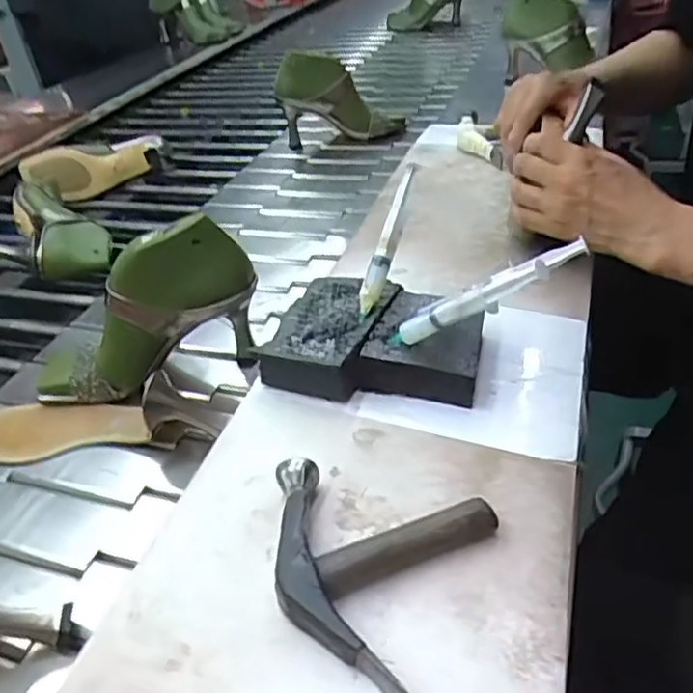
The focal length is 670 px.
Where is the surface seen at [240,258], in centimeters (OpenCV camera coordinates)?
(-9.3, -7.8, 59.1)

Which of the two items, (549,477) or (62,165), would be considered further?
(62,165)

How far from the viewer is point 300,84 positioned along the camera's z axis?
43.21 inches

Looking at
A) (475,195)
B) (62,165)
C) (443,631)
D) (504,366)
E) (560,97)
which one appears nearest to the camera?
(443,631)

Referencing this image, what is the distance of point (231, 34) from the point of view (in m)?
1.895

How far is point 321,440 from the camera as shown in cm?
47.9

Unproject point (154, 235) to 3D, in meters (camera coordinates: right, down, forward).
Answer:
(-0.163, -0.094, 0.569)

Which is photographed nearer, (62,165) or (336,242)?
(336,242)

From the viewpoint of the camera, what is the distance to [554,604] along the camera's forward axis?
14.34 inches

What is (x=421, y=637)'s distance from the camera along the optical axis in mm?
354

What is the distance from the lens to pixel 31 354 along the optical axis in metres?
0.735

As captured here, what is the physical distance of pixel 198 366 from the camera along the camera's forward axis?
27.08 inches

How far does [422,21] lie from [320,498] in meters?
1.943

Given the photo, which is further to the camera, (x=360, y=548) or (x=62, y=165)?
(x=62, y=165)

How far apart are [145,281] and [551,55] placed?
931mm

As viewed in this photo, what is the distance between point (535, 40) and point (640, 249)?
72.2 cm

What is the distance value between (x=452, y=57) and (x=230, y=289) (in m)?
1.702

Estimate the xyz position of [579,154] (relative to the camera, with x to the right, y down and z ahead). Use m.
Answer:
(0.201, -0.166, 0.578)

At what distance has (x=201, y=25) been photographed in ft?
6.076

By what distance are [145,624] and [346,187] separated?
29.80 inches

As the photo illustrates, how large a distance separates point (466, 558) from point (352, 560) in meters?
0.067

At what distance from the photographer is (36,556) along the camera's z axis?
1.617 feet

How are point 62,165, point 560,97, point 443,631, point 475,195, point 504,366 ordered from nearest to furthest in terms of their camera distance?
point 443,631
point 504,366
point 560,97
point 475,195
point 62,165
